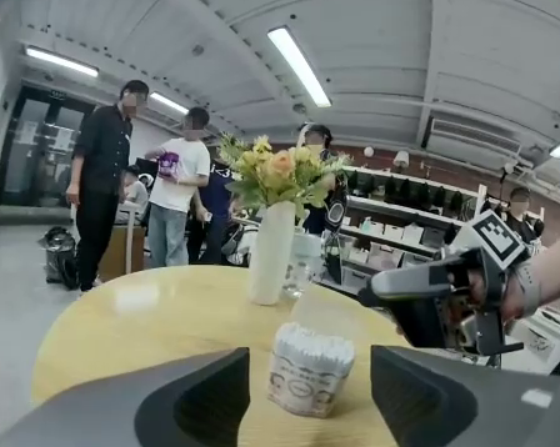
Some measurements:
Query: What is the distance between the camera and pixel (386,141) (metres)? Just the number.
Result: 3.07
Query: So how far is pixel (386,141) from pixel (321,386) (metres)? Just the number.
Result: 3.90
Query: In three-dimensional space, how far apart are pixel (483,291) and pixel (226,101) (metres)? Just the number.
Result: 4.61
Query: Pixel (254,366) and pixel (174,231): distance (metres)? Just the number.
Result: 1.70
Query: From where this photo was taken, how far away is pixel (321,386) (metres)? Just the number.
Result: 0.13
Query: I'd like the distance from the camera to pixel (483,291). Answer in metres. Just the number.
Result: 0.10
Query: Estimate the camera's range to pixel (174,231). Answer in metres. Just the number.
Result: 1.63
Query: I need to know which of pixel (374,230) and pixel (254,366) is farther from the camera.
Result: pixel (374,230)
